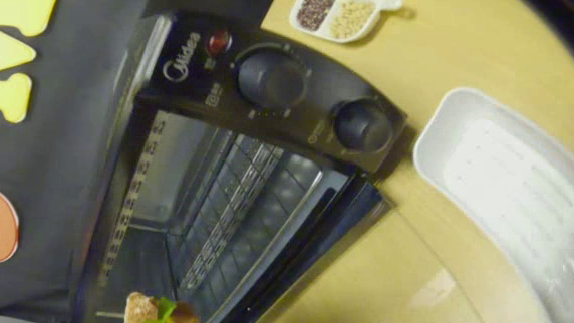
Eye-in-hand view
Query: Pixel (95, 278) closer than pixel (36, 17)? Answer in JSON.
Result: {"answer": true}
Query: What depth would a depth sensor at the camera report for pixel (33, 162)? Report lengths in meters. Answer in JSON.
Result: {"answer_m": 0.508}
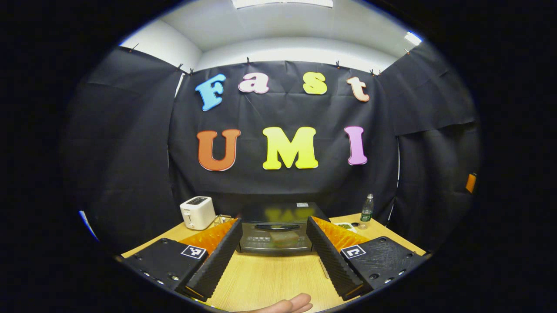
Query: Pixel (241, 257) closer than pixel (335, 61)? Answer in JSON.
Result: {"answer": true}
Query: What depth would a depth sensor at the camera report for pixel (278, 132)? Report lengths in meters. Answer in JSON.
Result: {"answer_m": 0.804}
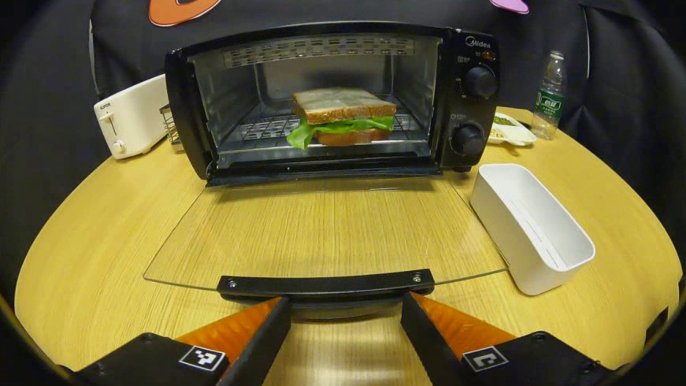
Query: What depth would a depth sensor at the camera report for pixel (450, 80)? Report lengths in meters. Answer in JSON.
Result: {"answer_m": 0.187}
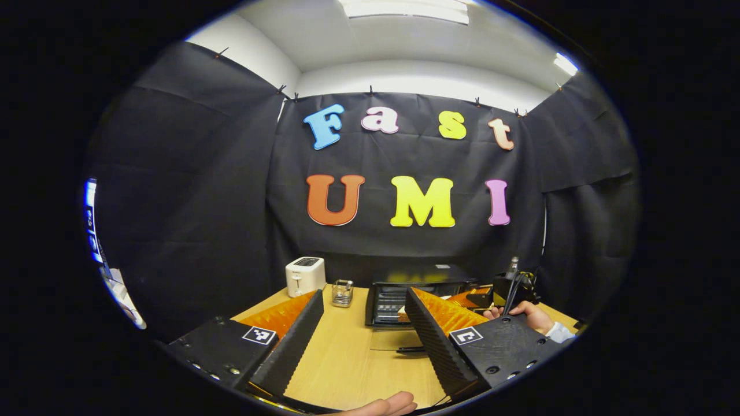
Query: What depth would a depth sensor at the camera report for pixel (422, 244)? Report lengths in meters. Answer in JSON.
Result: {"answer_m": 0.815}
